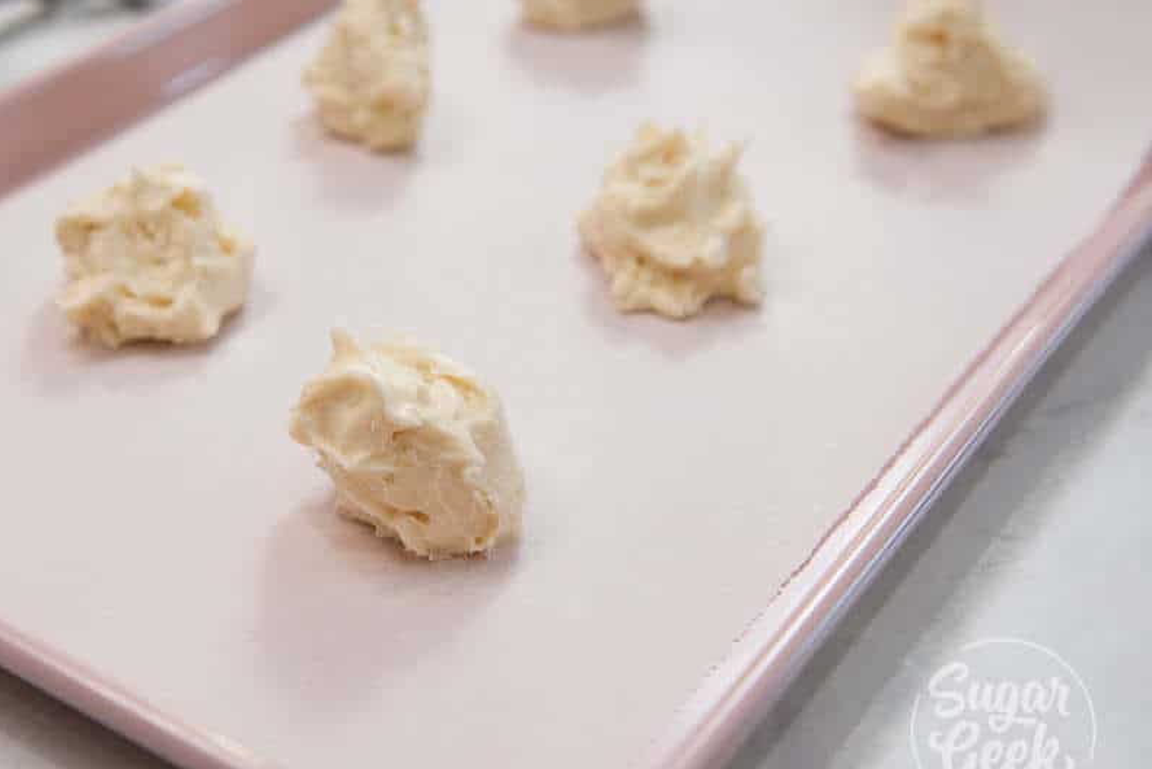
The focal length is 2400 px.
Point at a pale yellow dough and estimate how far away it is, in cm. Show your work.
Location: (413, 447)
Edge pixels: (328, 368), (512, 537)
Size in pixels = sqrt((512 - 328)**2 + (537 - 368)**2) = 250 px
Actual size ~ 4.9 cm
Distance = focal length * actual size / size in pixels = 2400 * 4.9 / 250 = 47.0 cm
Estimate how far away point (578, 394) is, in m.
0.523
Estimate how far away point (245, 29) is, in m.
0.684
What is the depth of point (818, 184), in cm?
60.8
